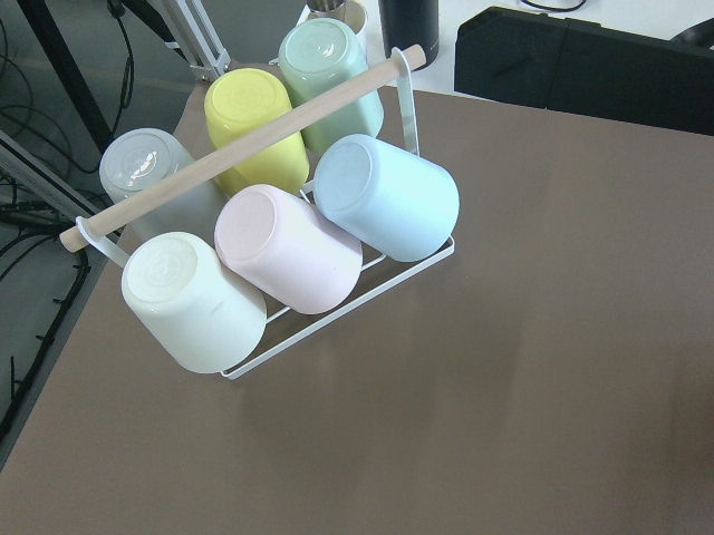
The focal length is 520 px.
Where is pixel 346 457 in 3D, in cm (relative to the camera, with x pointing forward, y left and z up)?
(40.4, 0.9, -14.6)

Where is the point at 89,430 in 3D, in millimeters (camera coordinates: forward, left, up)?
(442, 228, -137)

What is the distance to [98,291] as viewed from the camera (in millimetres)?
494

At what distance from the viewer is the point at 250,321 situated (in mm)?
348

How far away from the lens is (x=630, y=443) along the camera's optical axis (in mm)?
379

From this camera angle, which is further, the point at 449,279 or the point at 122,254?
the point at 449,279

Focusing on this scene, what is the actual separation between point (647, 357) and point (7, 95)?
211.0cm

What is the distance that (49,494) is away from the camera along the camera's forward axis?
425 mm

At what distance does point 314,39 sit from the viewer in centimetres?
36.1

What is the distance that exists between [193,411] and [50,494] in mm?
133

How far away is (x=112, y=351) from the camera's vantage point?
0.467 metres

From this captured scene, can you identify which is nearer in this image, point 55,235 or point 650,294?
point 650,294

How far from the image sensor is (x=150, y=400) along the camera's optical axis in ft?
1.457

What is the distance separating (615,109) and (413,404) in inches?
14.44

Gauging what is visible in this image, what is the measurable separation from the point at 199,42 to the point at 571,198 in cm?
38.4

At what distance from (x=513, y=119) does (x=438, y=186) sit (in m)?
0.203

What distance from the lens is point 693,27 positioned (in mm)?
587

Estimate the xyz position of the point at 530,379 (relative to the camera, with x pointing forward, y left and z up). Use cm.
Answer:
(40.6, -13.5, -8.5)

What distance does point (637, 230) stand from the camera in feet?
1.442

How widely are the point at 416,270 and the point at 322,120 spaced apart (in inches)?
5.87

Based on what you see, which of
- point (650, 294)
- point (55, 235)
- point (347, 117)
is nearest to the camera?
point (347, 117)

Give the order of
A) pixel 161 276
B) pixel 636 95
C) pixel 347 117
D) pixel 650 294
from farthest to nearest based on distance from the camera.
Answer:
pixel 636 95 > pixel 650 294 > pixel 347 117 > pixel 161 276

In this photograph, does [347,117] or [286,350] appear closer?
[347,117]
